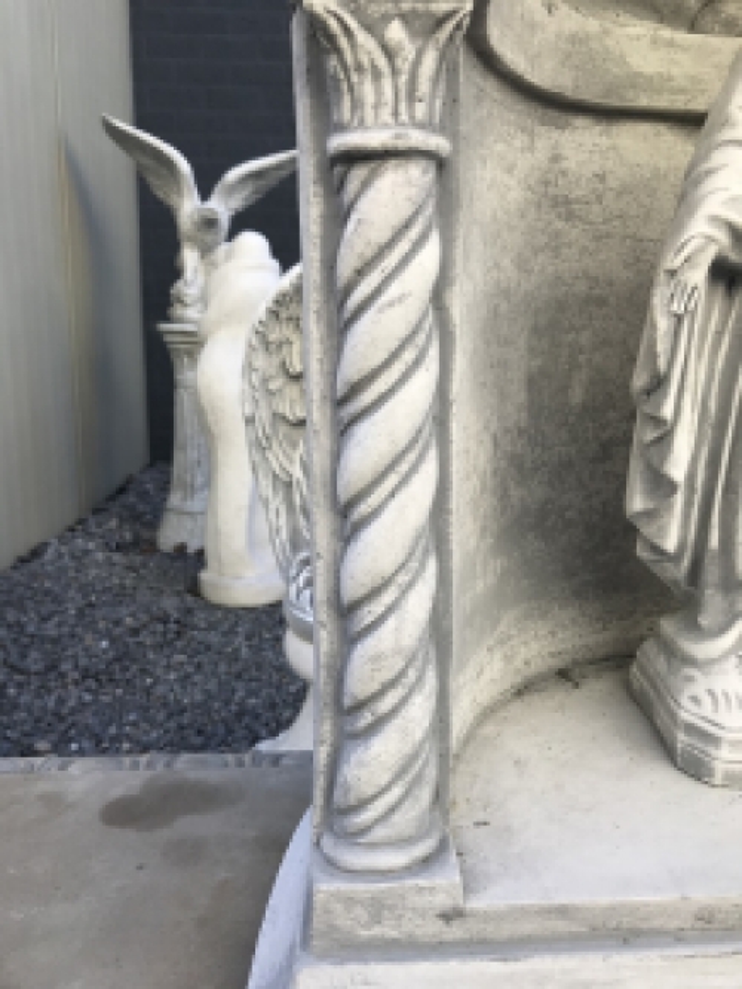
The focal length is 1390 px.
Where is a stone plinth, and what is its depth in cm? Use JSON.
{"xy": [184, 447], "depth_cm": 488.8}
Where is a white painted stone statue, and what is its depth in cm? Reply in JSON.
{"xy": [285, 480], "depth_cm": 305.9}
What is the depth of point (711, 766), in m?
2.337
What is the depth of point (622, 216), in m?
2.531
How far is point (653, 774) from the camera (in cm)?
236.3
